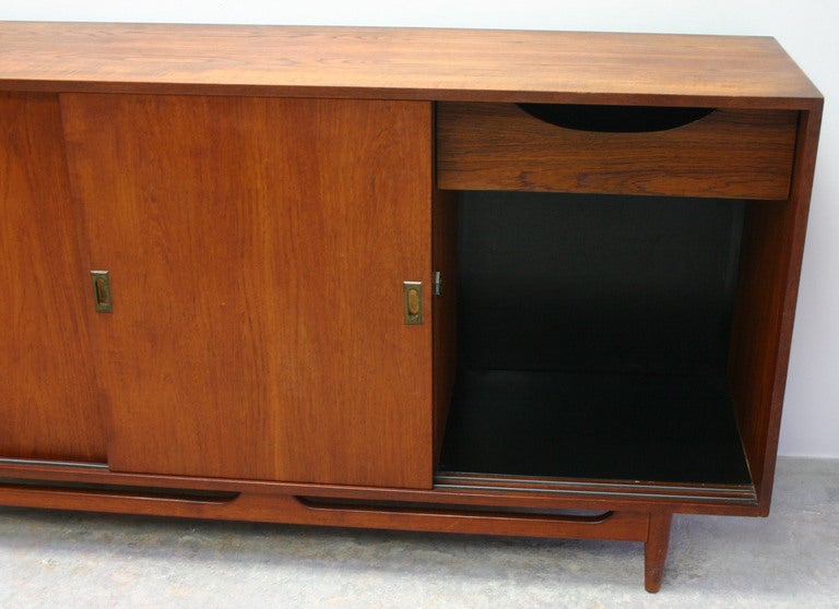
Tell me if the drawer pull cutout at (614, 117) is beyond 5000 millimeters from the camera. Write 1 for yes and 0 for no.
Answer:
0
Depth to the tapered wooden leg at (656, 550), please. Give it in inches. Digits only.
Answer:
91.9
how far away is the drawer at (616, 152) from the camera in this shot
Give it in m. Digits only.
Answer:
2.114
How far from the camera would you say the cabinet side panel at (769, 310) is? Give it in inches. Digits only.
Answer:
87.1
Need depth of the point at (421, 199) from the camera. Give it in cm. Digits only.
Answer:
213.7
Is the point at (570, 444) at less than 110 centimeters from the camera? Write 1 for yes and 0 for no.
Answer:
0
